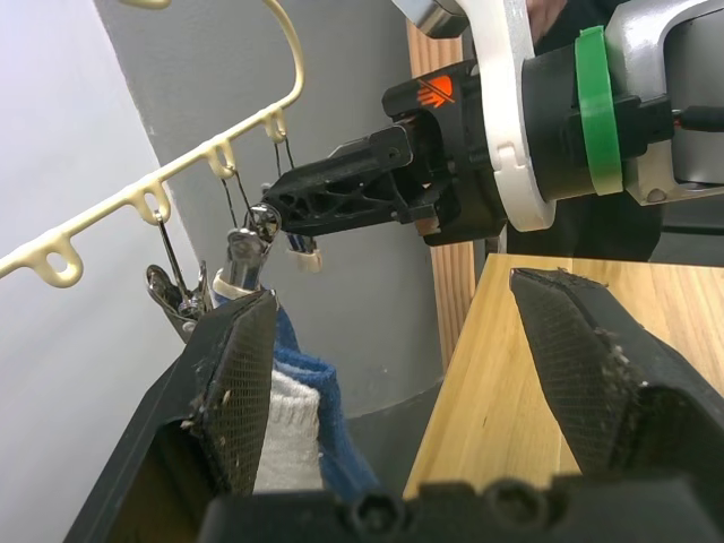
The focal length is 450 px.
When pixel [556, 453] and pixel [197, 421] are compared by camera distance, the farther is pixel [556, 453].
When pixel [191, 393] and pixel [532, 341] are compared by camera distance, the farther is pixel [532, 341].
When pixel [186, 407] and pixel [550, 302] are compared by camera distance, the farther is pixel [550, 302].
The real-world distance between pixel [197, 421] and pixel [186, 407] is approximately 0.3 centimetres.
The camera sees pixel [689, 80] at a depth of 12.1 centimetres.
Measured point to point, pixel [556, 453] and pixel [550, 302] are 28.3 centimetres apart.
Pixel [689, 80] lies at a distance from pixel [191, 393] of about 14.6 centimetres.
